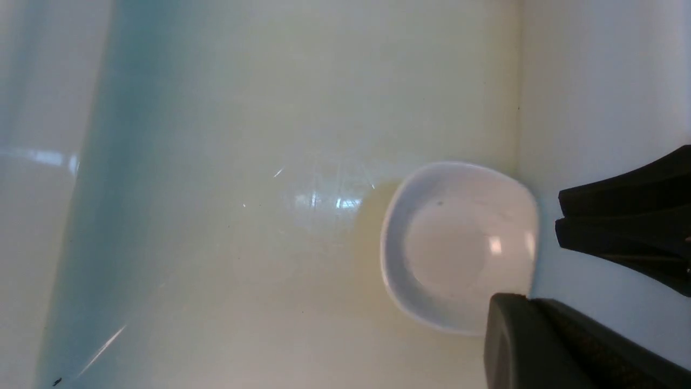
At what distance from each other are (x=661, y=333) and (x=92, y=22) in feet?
1.344

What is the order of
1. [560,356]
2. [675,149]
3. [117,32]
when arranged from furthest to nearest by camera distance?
[117,32]
[675,149]
[560,356]

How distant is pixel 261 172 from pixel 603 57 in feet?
0.829

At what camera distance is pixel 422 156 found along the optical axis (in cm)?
39.2

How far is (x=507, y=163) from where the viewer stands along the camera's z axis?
0.414m

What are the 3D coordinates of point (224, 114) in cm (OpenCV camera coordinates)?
(-8.8, -6.1, 34.7)

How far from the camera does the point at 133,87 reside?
33.1 centimetres

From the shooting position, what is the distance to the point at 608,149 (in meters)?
0.332

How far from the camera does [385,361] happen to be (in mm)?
360

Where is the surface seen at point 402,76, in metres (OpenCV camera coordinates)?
(0.044, -0.100, 0.393)

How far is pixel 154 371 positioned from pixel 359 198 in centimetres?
18.2

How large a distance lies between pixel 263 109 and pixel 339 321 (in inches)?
6.45

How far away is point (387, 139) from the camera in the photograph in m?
0.384

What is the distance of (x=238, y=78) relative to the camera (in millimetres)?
353

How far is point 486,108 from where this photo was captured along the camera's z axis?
1.356 feet

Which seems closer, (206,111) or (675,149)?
(675,149)

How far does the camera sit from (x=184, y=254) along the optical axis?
0.329 metres

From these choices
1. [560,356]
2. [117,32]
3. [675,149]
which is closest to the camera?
[560,356]

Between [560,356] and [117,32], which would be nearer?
[560,356]

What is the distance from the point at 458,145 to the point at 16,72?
31.6cm

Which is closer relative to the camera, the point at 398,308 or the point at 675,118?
the point at 675,118

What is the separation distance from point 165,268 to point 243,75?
0.479 ft

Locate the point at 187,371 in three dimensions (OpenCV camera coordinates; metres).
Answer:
(-0.104, 0.111, 0.319)
